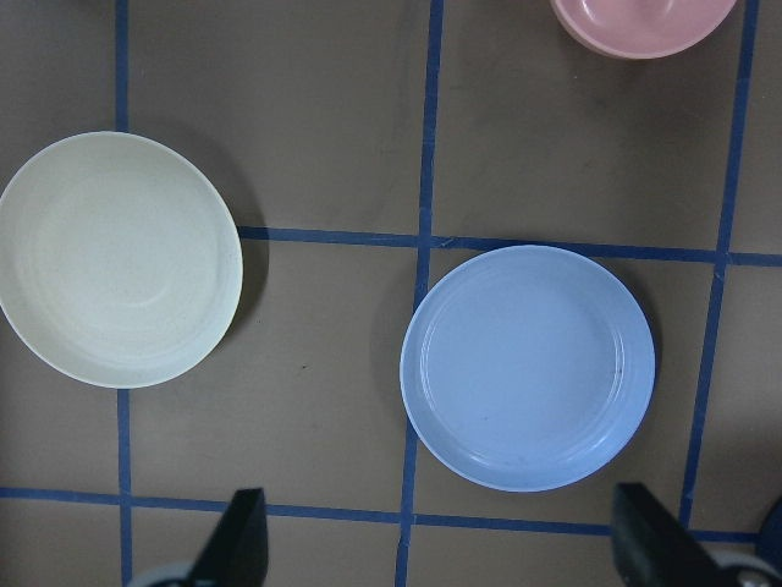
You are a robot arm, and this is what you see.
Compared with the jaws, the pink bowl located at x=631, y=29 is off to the right.
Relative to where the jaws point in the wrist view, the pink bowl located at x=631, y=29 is 23 cm up.
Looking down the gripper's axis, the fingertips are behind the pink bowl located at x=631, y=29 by 29 cm.
